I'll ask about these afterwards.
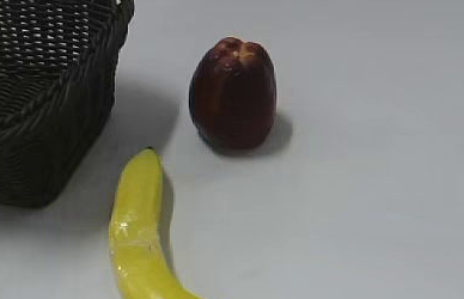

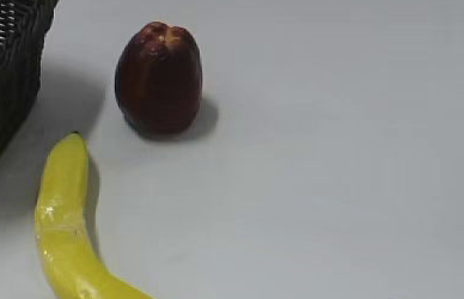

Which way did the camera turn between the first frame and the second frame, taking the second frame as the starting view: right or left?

left

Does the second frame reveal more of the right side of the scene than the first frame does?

yes

